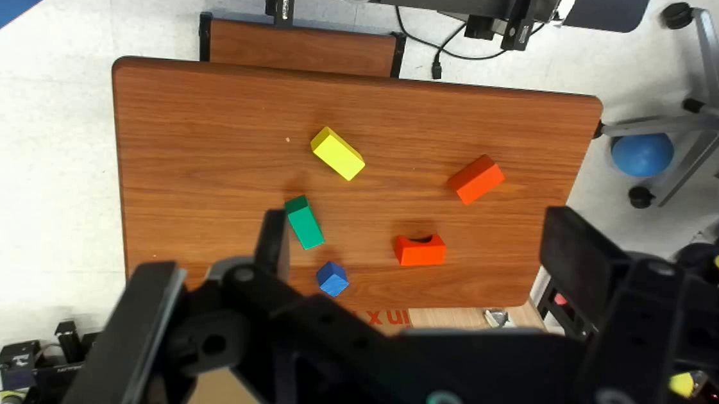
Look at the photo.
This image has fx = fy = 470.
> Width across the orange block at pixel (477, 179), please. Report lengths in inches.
1.8 in
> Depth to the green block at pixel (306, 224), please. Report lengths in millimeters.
568 mm
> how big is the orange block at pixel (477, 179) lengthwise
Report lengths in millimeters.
64 mm
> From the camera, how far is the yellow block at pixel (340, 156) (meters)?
0.560 m
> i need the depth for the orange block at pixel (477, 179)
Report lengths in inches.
24.1 in
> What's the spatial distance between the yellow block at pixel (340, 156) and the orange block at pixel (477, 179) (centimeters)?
18.8 cm
